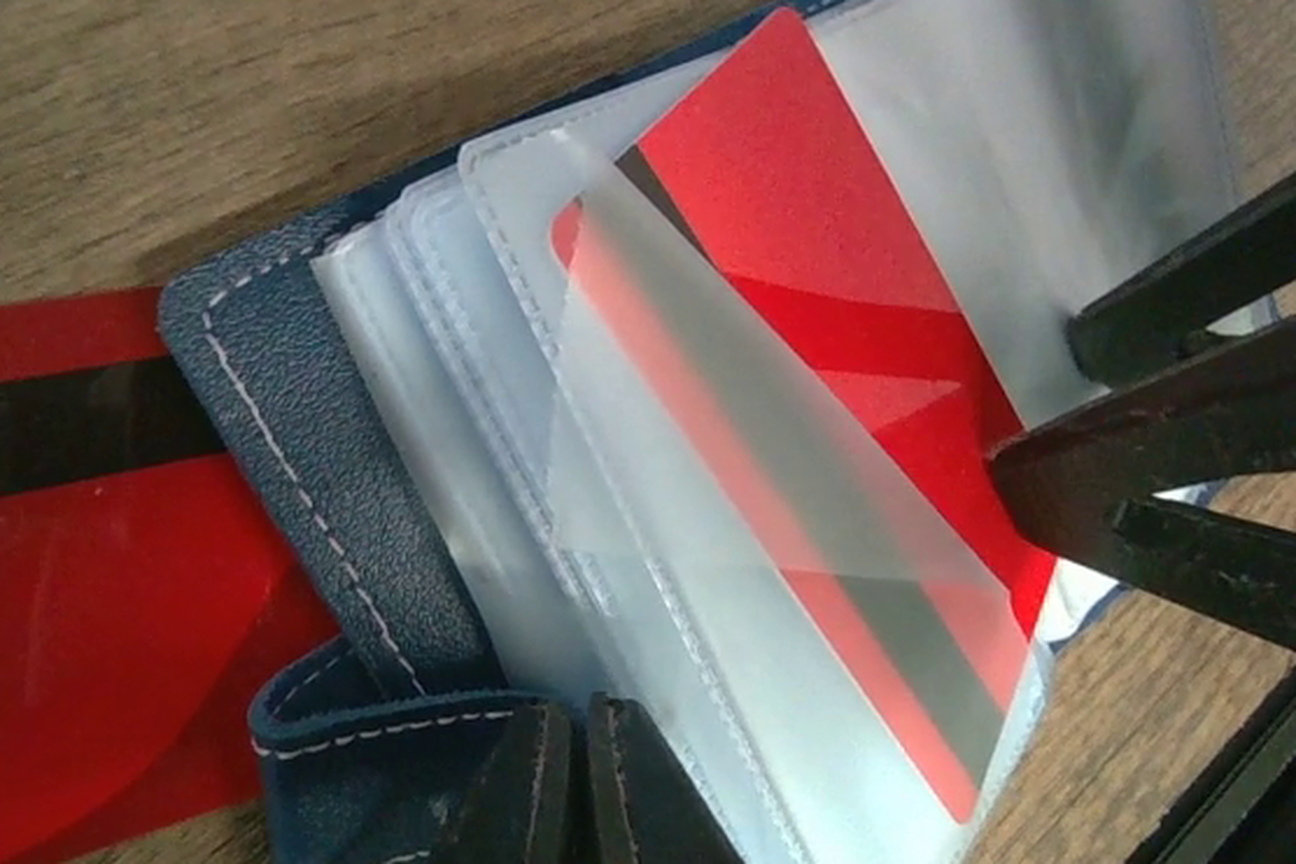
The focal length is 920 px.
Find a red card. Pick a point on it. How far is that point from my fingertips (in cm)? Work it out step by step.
Where the fingertips would meet: pixel (579, 757), depth ≈ 9.5 cm
Red card: pixel (64, 597), depth ≈ 8.8 cm
Forward = object depth - fingertip depth = 8.8 - 9.5 = -0.7 cm
Right of the fingertips ≈ -5.0 cm
Down from the fingertips ≈ -1.8 cm
Straight-line distance = √(forward² + right² + down²) = √((-0.7)² + (-5.0)² + (-1.8)²) = 5.4 cm
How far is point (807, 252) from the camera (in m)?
0.103
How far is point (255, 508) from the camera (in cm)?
9.5
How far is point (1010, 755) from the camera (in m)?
0.113
